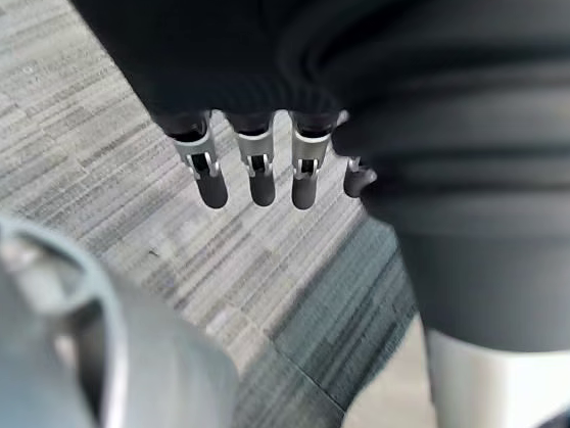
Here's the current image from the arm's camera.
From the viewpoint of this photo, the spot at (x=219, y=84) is 3.2 inches away.
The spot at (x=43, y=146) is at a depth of 18.0 inches.
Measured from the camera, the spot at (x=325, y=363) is 20.8 inches away.
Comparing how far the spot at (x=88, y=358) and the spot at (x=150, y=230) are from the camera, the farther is the spot at (x=150, y=230).
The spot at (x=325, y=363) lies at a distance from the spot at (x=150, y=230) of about 14.6 inches.
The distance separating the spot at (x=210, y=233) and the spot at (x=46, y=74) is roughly 13.9 inches.
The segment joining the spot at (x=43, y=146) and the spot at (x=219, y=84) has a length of 20.2 inches.
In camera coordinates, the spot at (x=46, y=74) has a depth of 19.2 inches.
